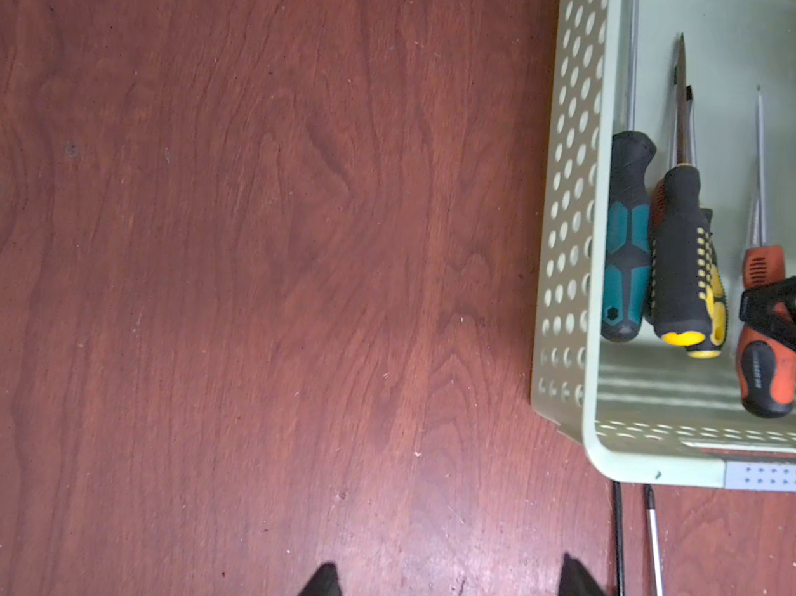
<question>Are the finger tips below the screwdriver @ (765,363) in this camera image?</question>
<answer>yes</answer>
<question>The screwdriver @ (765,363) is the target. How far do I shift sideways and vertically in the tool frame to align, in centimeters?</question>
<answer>right by 15.8 and down by 2.6</answer>
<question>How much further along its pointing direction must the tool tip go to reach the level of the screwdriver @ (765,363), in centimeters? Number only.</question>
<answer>12.5</answer>
